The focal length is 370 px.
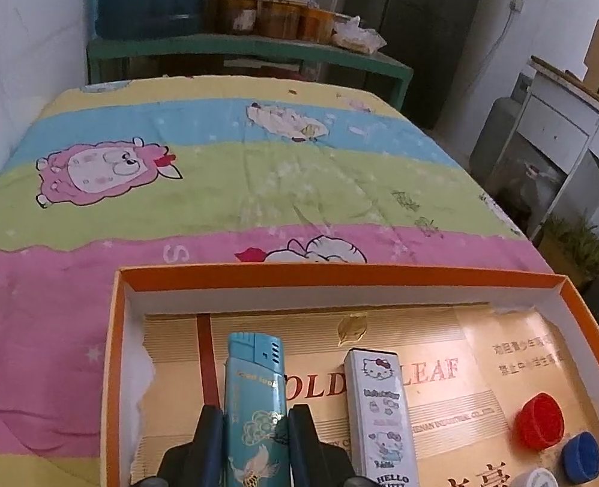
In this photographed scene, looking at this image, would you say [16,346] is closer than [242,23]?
Yes

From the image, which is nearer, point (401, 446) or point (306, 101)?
point (401, 446)

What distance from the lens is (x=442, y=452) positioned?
13.6cm

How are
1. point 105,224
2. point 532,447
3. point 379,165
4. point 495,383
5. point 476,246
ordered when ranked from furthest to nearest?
point 379,165, point 476,246, point 105,224, point 495,383, point 532,447

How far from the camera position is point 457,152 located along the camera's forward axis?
80.00 inches

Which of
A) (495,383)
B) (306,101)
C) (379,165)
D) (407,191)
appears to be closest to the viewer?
(495,383)

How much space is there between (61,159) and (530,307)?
39.0 cm

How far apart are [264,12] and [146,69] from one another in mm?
786

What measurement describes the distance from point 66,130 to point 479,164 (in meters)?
1.69

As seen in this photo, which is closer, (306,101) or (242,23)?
(306,101)

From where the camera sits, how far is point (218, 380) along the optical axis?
5.65 inches

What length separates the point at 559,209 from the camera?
1.09 metres

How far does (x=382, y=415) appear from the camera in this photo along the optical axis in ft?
0.43

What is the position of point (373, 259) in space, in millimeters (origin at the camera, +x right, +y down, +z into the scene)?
(47, 9, 232)

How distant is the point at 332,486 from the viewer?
0.235ft

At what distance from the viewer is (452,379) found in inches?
6.71

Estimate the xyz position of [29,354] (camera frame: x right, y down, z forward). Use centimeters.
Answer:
(-12.3, 4.5, 13.0)

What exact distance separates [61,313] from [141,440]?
81mm

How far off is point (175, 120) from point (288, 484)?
341mm

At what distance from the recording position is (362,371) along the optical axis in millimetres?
149

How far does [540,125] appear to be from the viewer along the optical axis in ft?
3.64

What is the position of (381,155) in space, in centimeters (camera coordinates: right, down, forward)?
(8.5, -9.3, 37.1)

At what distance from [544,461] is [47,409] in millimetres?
245
